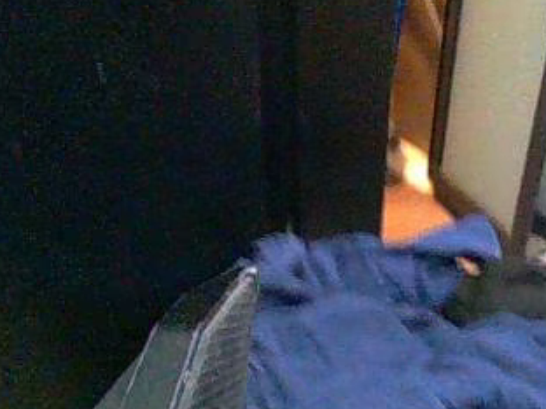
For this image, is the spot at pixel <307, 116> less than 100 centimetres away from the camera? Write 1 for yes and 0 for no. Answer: 1
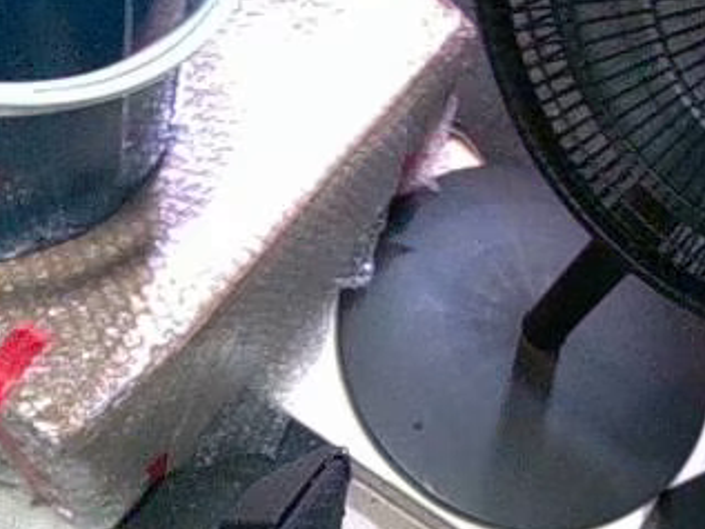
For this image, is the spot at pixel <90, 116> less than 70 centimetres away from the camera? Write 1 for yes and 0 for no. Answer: 1
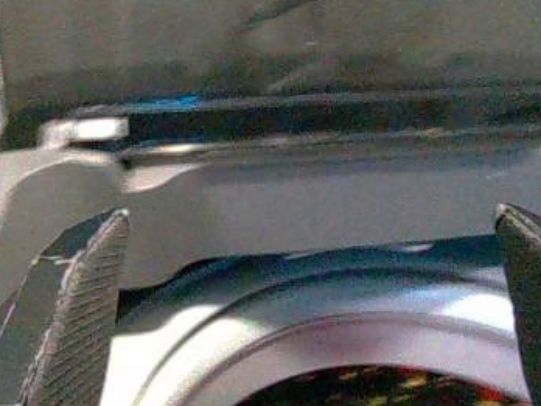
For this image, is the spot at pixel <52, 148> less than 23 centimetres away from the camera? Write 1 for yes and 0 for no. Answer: 0
